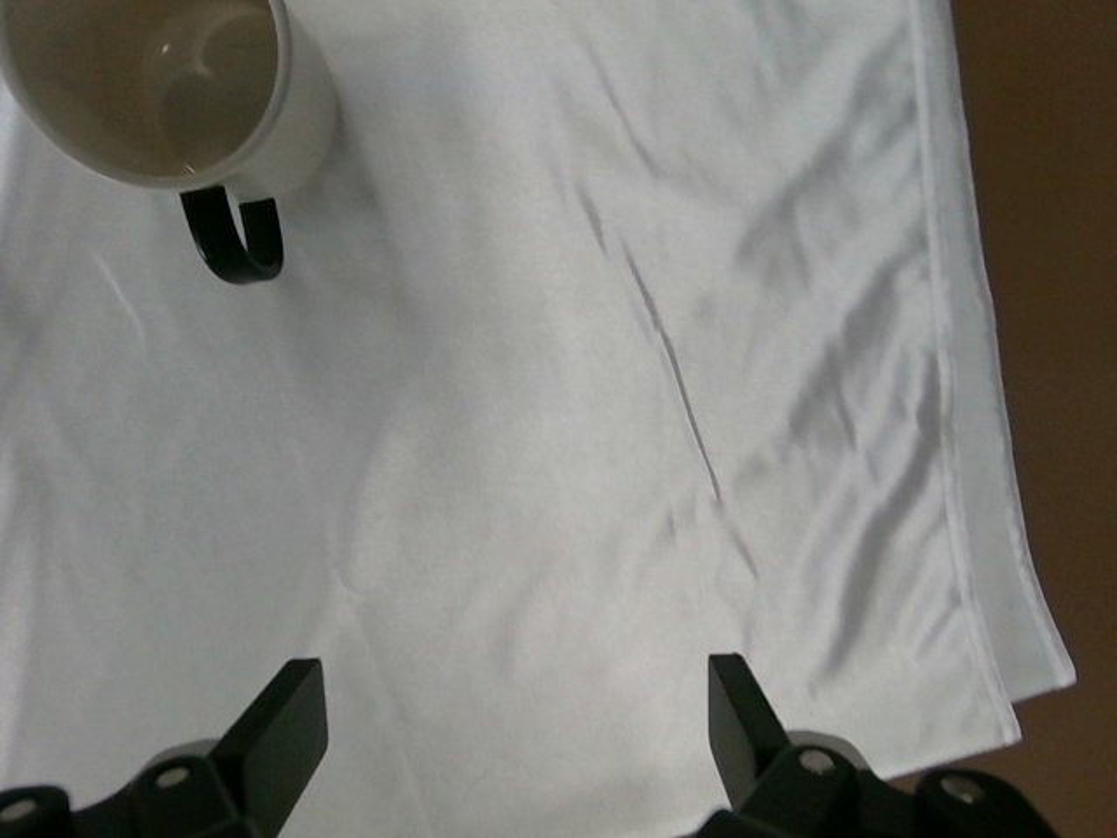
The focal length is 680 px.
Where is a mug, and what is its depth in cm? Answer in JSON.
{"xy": [199, 100], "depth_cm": 29.8}
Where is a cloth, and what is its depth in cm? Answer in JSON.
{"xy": [606, 391], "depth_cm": 34.3}
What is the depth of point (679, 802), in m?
0.39
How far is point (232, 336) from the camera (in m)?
0.32
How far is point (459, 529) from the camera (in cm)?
35.1
